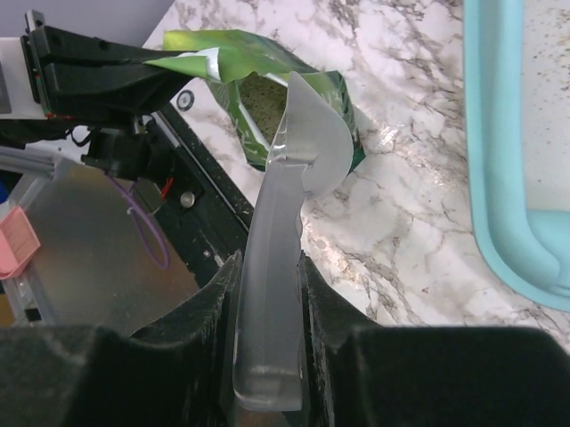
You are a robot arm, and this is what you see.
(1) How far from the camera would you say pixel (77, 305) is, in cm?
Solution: 70.9
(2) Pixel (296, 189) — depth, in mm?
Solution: 158
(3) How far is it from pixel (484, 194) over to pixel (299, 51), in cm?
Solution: 36.0
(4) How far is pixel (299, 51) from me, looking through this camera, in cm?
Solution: 54.2
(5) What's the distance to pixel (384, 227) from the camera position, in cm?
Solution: 45.8
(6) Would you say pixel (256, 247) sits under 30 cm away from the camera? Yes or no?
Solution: yes
